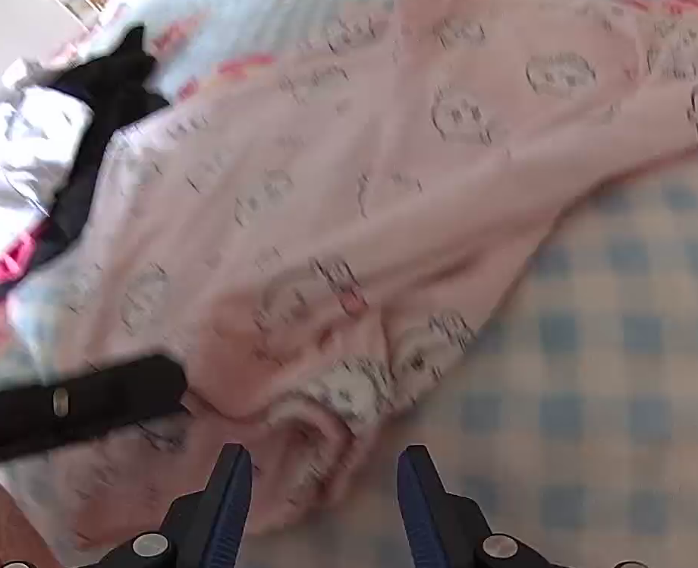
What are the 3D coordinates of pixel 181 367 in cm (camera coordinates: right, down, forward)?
(-5.2, 2.5, 13.8)

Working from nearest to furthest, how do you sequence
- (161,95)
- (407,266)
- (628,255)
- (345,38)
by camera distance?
(628,255) → (407,266) → (345,38) → (161,95)

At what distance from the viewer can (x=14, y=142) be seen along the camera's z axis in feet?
1.276

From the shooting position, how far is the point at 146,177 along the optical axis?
359mm

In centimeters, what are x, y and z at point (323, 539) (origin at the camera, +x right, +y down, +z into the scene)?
(-0.9, 9.7, 15.8)

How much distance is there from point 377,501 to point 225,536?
3.39 inches

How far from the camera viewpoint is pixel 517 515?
12.9cm

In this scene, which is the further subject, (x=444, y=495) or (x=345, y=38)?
(x=345, y=38)

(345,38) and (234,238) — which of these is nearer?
(234,238)

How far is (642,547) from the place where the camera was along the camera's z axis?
4.14 inches

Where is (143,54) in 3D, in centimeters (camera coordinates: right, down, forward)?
(-30.0, -35.8, 59.8)

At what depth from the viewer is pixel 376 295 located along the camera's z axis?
0.184m

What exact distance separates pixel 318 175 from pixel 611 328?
16.4cm

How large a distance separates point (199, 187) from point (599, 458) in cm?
28.7

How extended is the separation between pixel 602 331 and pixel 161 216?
0.917ft

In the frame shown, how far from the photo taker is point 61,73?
1.687ft

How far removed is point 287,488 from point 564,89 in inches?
9.49

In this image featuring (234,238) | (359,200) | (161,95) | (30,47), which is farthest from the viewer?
(30,47)

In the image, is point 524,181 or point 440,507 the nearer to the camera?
point 440,507

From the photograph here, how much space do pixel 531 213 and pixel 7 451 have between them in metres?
0.200

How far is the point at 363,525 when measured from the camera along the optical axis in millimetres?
154

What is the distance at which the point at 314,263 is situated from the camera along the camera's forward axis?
0.194m

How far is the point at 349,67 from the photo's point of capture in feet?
1.039
